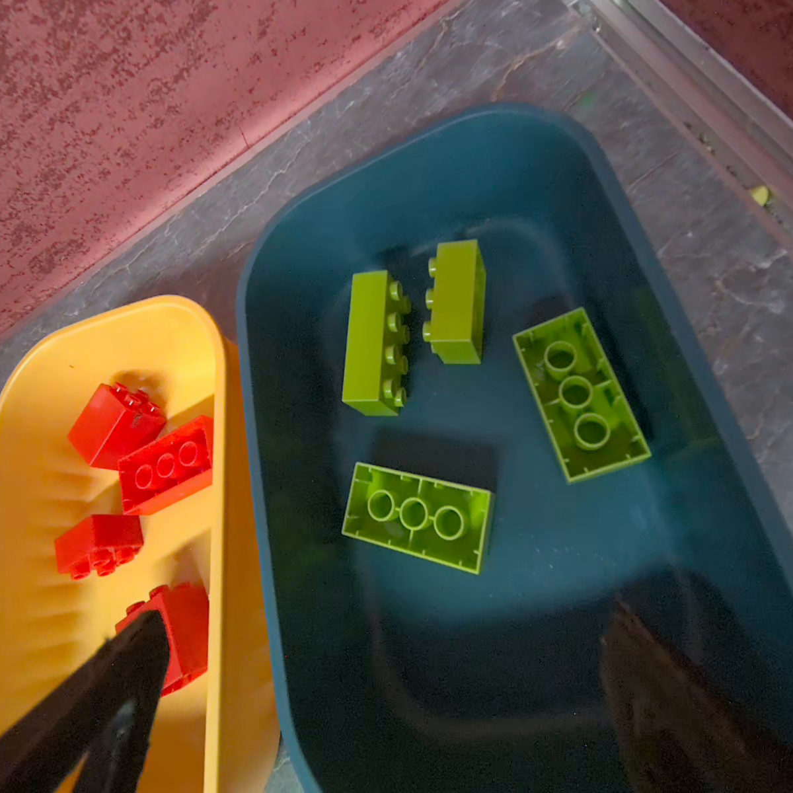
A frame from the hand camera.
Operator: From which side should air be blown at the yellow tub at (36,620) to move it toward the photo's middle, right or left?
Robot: Left.
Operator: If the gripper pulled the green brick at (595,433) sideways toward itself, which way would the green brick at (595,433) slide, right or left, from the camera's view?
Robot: Left.
